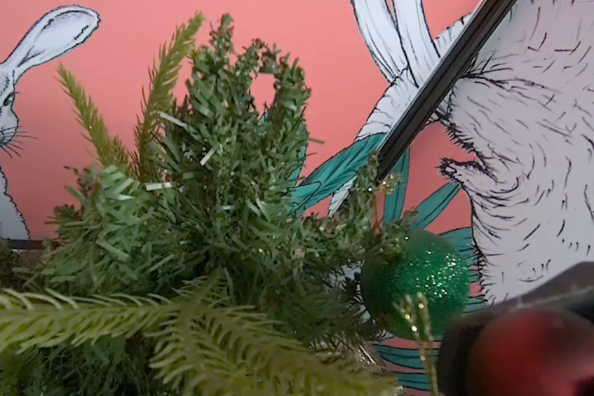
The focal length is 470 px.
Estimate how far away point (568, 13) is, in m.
0.71
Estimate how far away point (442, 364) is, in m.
0.10
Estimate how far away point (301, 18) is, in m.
0.64
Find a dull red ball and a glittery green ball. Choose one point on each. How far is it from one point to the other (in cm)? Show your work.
Dull red ball: at (542, 358), depth ≈ 8.0 cm
Glittery green ball: at (430, 270), depth ≈ 24.1 cm
Offset across the image ≈ 4.0 cm
Depth offset = 24.1 - 8.0 = 16.1 cm
Distance = √(offset across the image² + depth offset²) = √(4.0² + 16.1²) = 16.6 cm
